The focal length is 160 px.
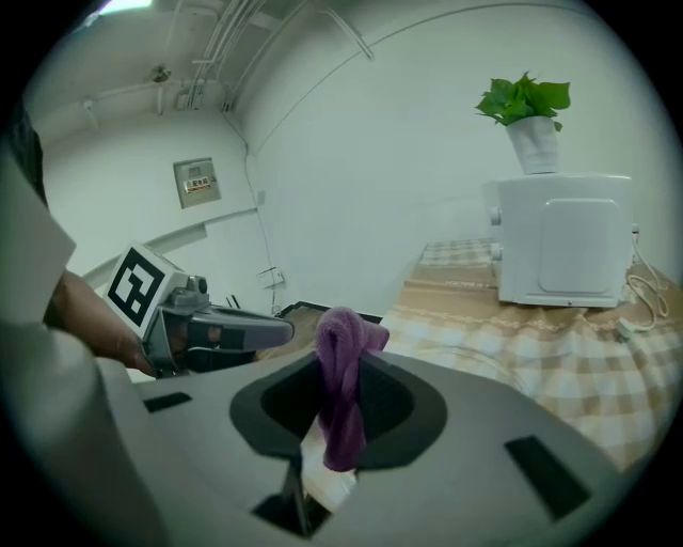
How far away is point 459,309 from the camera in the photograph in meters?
0.307

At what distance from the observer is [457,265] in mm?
495

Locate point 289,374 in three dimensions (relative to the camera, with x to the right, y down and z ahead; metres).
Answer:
(-0.025, 0.050, 0.069)

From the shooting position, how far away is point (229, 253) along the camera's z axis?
1646 mm

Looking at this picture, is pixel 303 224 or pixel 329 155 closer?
pixel 329 155

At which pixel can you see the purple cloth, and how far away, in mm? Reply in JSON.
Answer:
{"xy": [344, 358], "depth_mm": 85}

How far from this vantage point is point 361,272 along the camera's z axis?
1382mm

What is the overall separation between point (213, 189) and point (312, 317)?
1918 millimetres

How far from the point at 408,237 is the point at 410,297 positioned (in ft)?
2.332

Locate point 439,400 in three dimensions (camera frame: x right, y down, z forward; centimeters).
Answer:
(3.7, 4.9, 4.5)

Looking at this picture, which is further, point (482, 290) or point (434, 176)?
point (434, 176)

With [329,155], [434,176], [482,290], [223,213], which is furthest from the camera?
[223,213]

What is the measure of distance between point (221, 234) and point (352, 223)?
4.893ft

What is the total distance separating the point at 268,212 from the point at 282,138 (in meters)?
0.869

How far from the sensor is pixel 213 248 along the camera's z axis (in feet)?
4.999

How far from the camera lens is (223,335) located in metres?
0.121

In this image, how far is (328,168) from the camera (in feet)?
3.715

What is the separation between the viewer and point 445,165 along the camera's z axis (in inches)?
27.30
